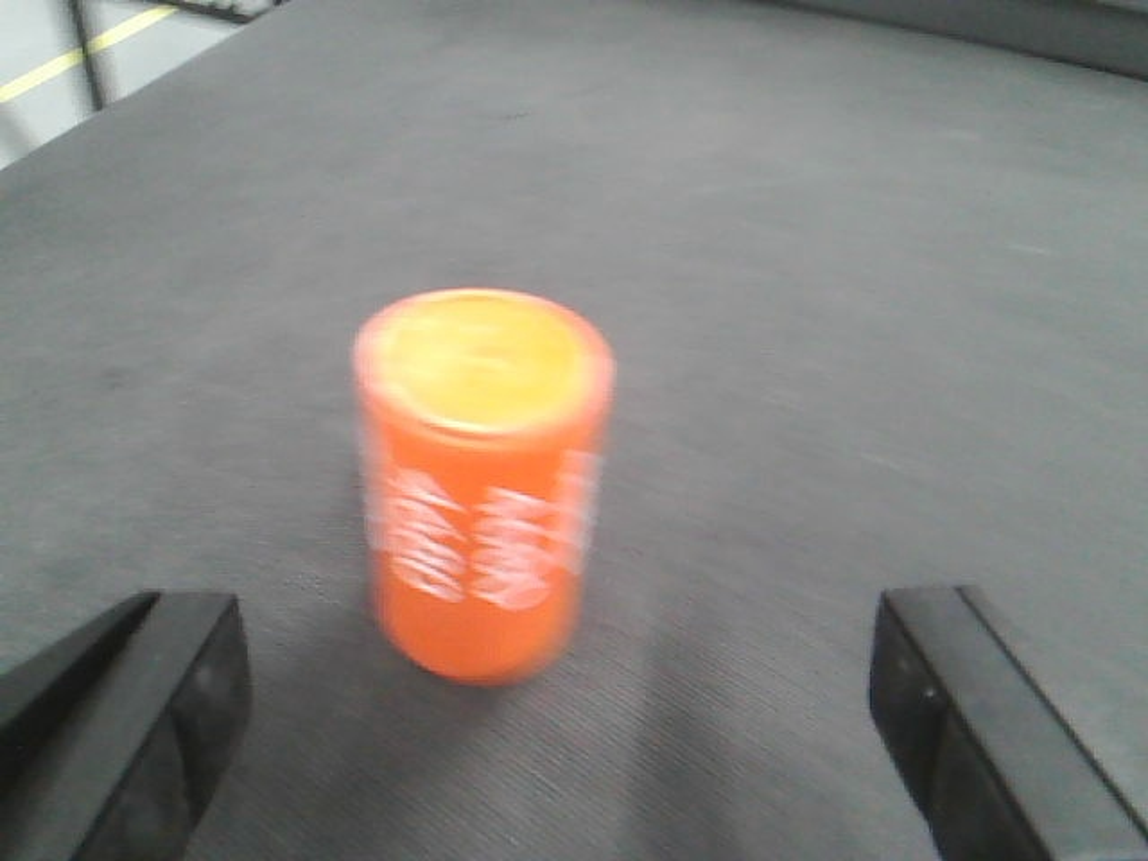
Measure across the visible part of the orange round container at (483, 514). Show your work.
Physical size ≈ 8.7 cm
Edges: (483, 289), (483, 682)
Apparent size = 682 − 289 = 393 px
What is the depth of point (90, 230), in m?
0.312
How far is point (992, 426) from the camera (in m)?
0.301
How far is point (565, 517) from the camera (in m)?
0.181
